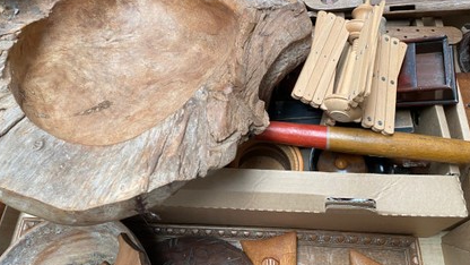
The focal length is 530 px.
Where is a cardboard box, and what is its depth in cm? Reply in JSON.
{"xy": [332, 189], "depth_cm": 70.9}
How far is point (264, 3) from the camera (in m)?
0.703
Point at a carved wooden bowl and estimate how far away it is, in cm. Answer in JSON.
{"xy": [114, 77], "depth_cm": 74.7}
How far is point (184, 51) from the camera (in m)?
0.766
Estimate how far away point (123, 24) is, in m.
0.793
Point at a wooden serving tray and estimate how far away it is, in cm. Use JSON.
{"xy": [306, 245], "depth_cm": 81.4}
